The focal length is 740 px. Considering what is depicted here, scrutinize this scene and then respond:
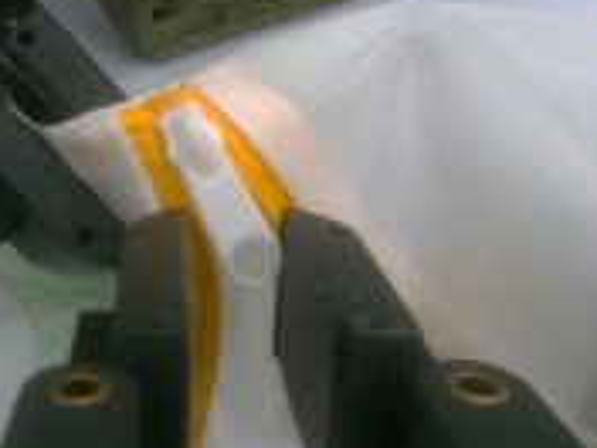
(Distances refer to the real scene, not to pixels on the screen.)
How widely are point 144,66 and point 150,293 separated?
161 millimetres

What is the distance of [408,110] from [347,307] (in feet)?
0.162

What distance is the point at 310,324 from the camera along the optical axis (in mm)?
79

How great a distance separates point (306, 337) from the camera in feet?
0.265

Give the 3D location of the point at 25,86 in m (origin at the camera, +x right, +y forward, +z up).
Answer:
(-0.044, 0.113, 0.022)

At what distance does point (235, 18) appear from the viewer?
0.223m

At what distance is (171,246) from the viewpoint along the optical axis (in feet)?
0.270

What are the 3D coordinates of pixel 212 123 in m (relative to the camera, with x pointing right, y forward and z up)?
(-0.011, 0.089, 0.012)

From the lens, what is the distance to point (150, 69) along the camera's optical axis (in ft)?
0.723

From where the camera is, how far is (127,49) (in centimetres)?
22.2

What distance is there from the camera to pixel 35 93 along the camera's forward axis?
0.370 feet

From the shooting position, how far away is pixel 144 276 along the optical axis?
0.250 ft

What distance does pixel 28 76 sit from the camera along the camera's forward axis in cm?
11.1

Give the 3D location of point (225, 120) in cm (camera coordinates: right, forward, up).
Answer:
(-0.9, 9.1, 1.3)
